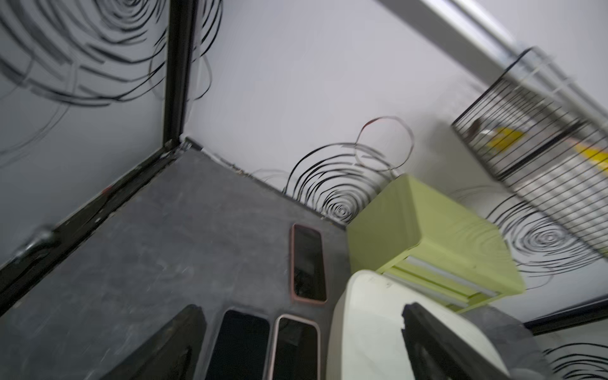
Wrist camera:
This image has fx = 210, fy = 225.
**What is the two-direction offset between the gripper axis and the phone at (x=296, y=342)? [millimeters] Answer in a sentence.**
The sideways and vertical offset from the gripper's axis to the phone at (x=296, y=342) is 8 mm to the left and 240 mm down.

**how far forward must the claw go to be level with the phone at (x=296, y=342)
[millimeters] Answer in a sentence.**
The fingertips would come level with the phone at (x=296, y=342) after a forward move of 125 mm.

